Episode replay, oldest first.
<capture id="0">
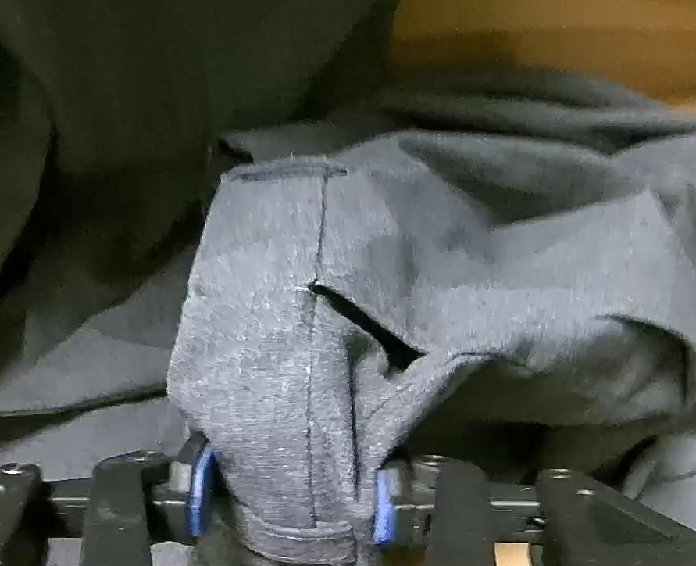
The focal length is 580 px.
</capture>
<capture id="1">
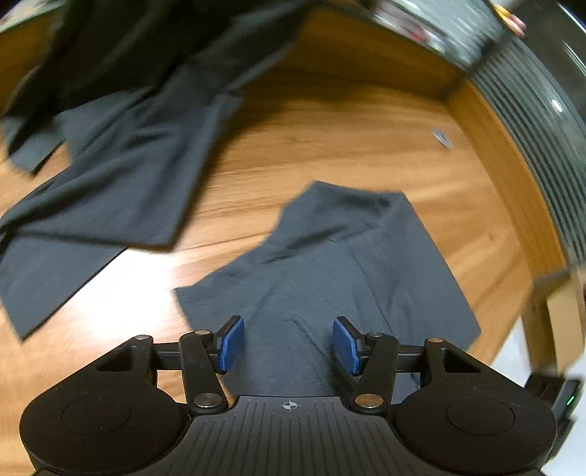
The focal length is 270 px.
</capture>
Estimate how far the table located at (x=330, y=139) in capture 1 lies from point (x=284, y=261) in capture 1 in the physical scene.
198 millimeters
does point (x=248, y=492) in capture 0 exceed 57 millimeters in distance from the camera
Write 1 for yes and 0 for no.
1
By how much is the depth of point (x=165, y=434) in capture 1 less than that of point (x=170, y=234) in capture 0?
222 millimeters
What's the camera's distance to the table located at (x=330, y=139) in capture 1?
350 millimeters
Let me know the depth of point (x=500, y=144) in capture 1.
500 millimeters
